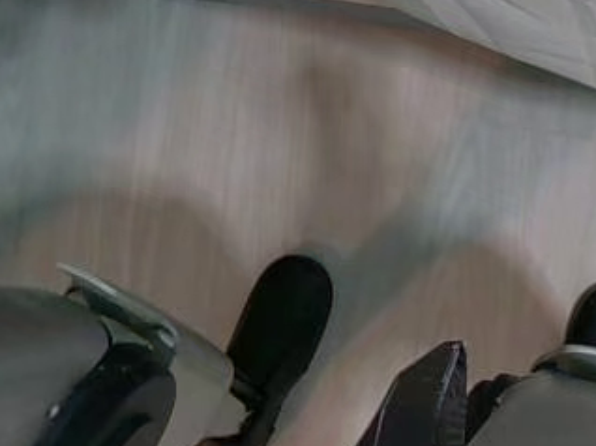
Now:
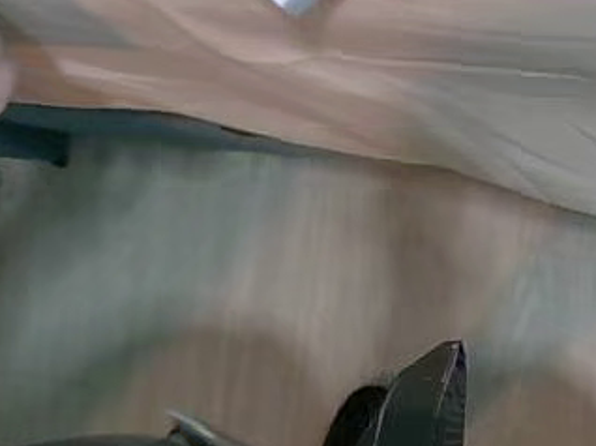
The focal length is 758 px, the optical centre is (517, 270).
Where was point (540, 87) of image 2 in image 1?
out of view
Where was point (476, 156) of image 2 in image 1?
out of view
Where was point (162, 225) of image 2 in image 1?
[54, 73]
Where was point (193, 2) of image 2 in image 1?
out of view
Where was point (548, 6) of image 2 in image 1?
out of view
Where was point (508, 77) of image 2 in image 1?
out of view
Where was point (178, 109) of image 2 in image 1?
out of view
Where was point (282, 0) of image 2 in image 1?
out of view
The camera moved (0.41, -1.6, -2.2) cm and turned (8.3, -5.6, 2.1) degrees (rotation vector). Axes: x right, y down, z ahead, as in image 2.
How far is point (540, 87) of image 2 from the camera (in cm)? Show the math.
In image 1: out of view, so can't triangulate
Depth by eye ≈ 27.9 cm
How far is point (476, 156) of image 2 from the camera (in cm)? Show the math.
In image 1: out of view, so can't triangulate
Depth by eye ≈ 34.0 cm
